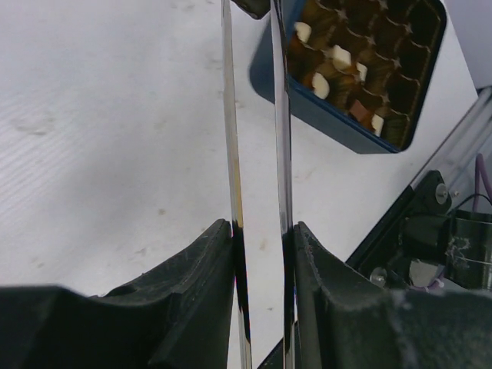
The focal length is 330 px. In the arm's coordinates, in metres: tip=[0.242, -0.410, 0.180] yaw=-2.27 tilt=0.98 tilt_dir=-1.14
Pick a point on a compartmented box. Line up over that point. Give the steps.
Compartmented box: at (364, 42)
Spot straight below the gripper: (167, 202)
Gap right in the image ≈ 0.185 m
Gap up in the image ≈ 0.159 m
Image right, in the arm's axes = (cos(yaw), sin(yaw)) = (cos(-2.27), sin(-2.27)) = (-0.644, -0.765)
Image up, in the arm's axes = (-sin(yaw), cos(yaw)) = (0.765, -0.644)
Move = gap right × image right + gap up × image up = 0.185 × (-0.644, -0.765) + 0.159 × (0.765, -0.644) = (0.002, -0.244) m
Target = tip + move = (0.242, -0.410) + (0.002, -0.244) = (0.244, -0.654) m
Length of the move = √(0.002² + (-0.244)²) = 0.244 m
Lined up before moving (within 0.02 m)? 0.244 ≥ 0.02, so no
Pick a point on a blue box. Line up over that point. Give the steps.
Blue box: at (312, 109)
Spot straight below the gripper: (167, 202)
Gap right in the image ≈ 0.127 m
Gap up in the image ≈ 0.087 m
Image right, in the arm's axes = (cos(yaw), sin(yaw)) = (cos(-2.27), sin(-2.27)) = (-0.644, -0.765)
Image up, in the arm's axes = (-sin(yaw), cos(yaw)) = (0.765, -0.644)
Move = gap right × image right + gap up × image up = 0.127 × (-0.644, -0.765) + 0.087 × (0.765, -0.644) = (-0.015, -0.153) m
Target = tip + move = (0.242, -0.410) + (-0.015, -0.153) = (0.227, -0.563) m
Length of the move = √((-0.015)² + (-0.153)²) = 0.154 m
Lined up before moving (within 0.02 m)? 0.154 ≥ 0.02, so no
